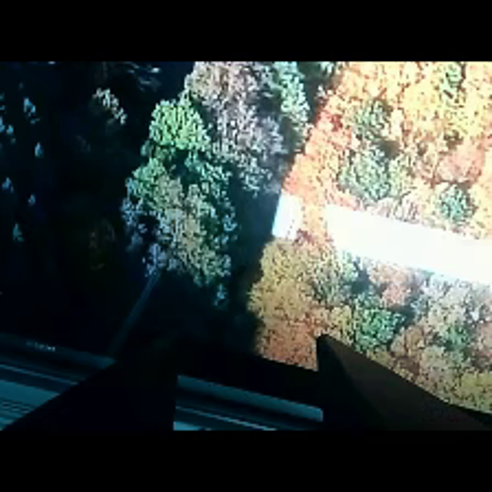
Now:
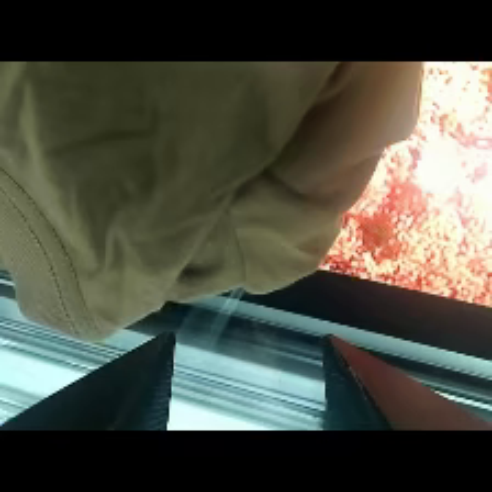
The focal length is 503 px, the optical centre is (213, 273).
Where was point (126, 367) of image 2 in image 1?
on the gripper
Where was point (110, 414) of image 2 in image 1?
on the gripper
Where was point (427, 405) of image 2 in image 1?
on the gripper
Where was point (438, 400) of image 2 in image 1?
on the gripper
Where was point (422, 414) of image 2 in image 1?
on the gripper
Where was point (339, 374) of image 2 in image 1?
on the gripper
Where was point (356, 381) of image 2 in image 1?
on the gripper
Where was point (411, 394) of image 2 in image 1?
on the gripper
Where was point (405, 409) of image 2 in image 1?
on the gripper
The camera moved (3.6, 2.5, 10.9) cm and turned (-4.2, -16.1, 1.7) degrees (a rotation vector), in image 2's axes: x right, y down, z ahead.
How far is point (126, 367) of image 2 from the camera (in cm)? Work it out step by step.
In image 1: it moves with the camera, so can't triangulate
Depth ≈ 13.2 cm
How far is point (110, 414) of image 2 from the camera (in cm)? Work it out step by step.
In image 1: it moves with the camera, so can't triangulate
Depth ≈ 11.1 cm
